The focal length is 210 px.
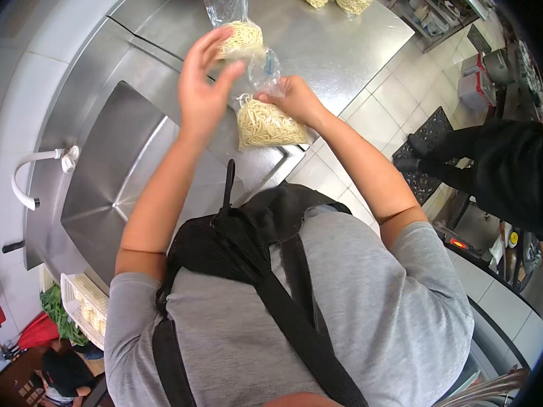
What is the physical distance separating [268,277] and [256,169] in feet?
0.926

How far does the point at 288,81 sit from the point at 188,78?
0.547 ft

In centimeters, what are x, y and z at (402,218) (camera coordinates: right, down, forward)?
(20.4, 2.1, 27.8)

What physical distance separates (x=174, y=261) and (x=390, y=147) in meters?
1.390

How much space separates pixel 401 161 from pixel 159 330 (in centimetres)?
148.3

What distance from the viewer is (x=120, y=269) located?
24.0 cm

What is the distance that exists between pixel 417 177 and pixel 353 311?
4.777ft

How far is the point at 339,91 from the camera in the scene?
0.384 meters

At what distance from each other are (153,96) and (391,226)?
58.5 centimetres

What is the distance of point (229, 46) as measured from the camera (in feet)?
1.056

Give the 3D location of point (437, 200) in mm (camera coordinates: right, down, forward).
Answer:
(1254, -38, 1203)

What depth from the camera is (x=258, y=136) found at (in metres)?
0.356

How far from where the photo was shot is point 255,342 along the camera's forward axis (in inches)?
5.44

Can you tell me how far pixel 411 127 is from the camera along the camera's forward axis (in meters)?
1.136

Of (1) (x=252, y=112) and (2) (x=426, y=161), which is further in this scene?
(2) (x=426, y=161)

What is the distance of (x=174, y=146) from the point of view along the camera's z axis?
0.246 meters

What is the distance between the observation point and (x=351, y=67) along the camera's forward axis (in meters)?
0.377

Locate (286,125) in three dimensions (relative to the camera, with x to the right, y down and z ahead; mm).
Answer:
(27, -135, 345)

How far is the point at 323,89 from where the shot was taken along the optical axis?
0.383 metres
